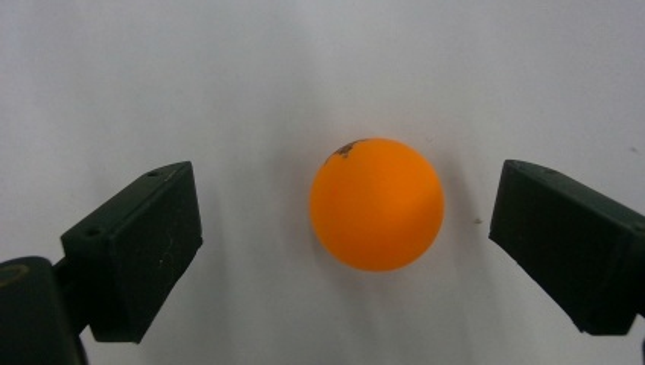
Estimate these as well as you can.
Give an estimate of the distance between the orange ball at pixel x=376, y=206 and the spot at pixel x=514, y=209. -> 0.036m
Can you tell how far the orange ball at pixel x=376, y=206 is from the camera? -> 0.087m
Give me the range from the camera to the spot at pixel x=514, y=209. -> 0.086m
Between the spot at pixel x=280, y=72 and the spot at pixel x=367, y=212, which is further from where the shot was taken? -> the spot at pixel x=280, y=72
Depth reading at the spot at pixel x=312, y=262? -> 0.124m
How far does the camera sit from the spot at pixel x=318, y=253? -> 0.124m
